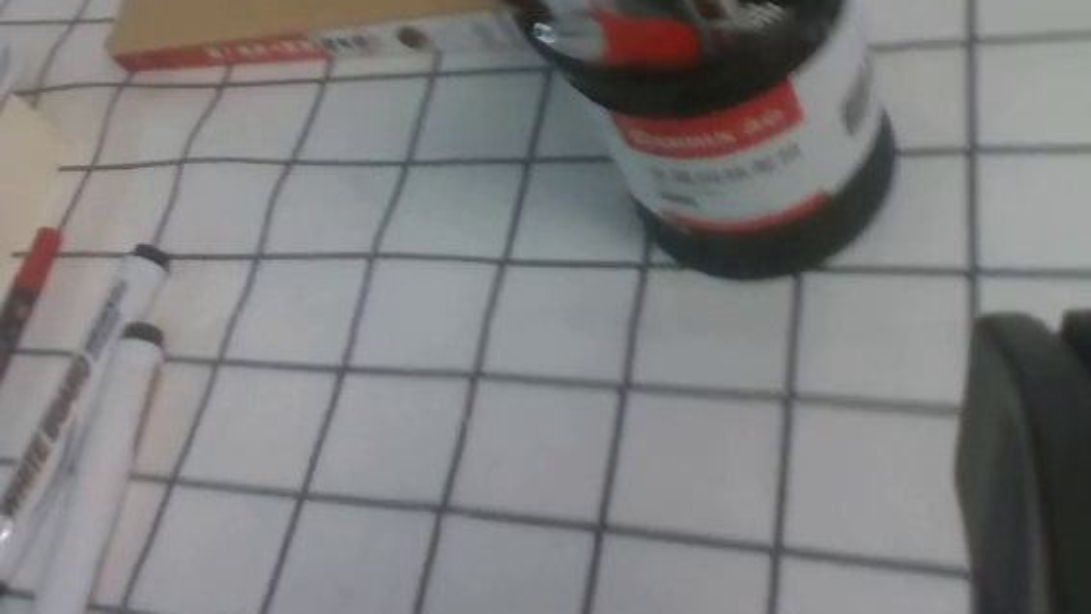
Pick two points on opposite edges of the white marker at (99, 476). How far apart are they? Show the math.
Physical size ~ 1.7 cm
Opposite edges: (75, 469), (125, 484)
Apparent size = sqrt((125 - 75)**2 + (484 - 469)**2) = 52 px
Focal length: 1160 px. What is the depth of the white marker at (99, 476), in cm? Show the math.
Distance = focal length * physical size / apparent size = 1160 * 1.7 / 52 = 37.9 cm
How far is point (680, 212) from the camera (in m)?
0.321
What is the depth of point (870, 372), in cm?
31.4
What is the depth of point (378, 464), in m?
0.347
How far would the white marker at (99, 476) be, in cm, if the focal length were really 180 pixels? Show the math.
Distance = focal length * physical size / apparent size = 180 * 1.7 / 52 = 5.9 cm
